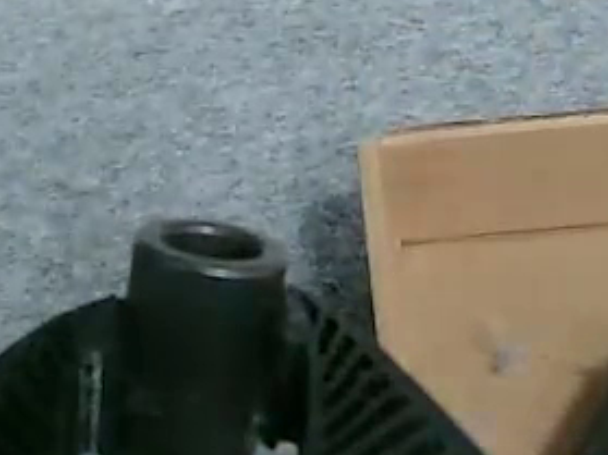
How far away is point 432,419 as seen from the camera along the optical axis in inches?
4.12

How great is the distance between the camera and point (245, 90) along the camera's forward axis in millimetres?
374

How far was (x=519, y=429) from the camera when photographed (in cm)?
24.8

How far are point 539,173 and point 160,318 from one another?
0.625ft

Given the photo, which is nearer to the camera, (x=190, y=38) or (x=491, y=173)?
(x=491, y=173)

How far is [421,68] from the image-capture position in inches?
14.81

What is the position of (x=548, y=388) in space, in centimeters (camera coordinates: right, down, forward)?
(6.1, 4.0, 25.7)

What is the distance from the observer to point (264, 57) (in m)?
0.392

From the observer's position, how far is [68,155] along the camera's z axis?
352mm

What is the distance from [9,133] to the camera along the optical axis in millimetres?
366

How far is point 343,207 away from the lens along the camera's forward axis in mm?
318

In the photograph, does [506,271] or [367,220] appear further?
[506,271]

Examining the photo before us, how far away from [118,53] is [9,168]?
82 mm

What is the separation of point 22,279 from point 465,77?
0.580ft

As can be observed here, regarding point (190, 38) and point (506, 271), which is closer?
point (506, 271)

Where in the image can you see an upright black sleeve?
(203, 262)

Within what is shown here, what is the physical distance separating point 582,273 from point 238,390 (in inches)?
7.36

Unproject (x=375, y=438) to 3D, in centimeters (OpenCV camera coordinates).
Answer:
(0.7, 2.1, 10.3)
